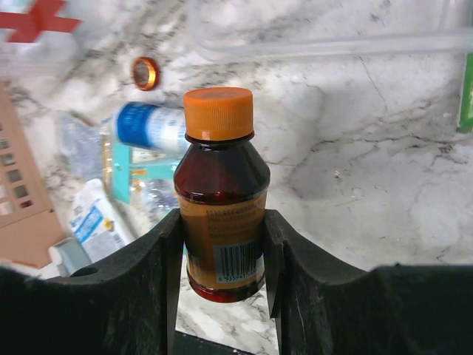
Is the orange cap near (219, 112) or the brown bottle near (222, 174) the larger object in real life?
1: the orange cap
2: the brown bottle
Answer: 2
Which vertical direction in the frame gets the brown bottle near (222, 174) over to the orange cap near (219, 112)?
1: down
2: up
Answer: 2
